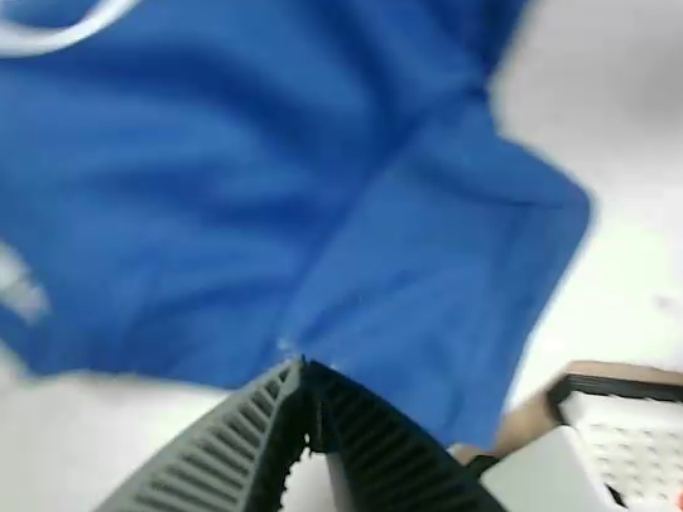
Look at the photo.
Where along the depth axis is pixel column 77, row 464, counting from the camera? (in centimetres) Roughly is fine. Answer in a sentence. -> The image puts pixel column 77, row 464 at a depth of 25 cm.
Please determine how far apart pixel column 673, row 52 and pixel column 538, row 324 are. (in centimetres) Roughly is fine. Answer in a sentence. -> The vector from pixel column 673, row 52 to pixel column 538, row 324 has a length of 10 cm.
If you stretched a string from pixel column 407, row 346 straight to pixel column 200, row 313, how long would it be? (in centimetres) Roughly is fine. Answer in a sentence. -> distance from pixel column 407, row 346 to pixel column 200, row 313 is roughly 8 cm
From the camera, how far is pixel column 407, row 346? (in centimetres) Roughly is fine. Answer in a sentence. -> Pixel column 407, row 346 lies at roughly 22 cm from the camera.
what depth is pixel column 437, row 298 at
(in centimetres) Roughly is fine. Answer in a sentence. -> Pixel column 437, row 298 has a depth from the camera of 22 cm.
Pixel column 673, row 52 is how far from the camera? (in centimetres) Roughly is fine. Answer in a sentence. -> Along the camera's viewing axis, pixel column 673, row 52 is 18 cm out.
